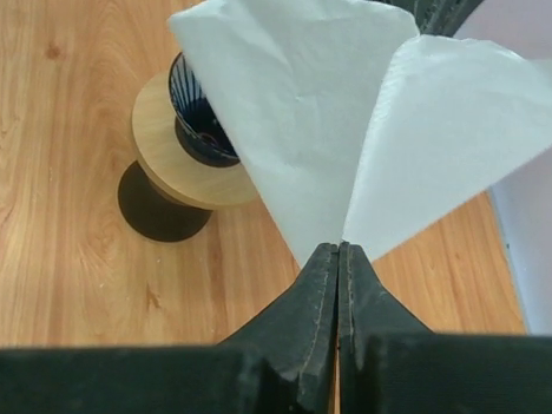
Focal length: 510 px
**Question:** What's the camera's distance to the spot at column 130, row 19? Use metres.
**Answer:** It's about 0.578 metres away.

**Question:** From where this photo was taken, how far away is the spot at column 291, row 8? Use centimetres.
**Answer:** Maybe 16.1 centimetres.

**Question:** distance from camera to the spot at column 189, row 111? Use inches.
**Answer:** That's 14.2 inches.

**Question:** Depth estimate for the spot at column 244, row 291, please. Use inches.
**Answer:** About 20.3 inches.

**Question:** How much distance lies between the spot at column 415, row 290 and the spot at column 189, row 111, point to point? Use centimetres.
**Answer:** 38.2 centimetres or so.

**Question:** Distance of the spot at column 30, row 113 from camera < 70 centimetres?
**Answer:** Yes

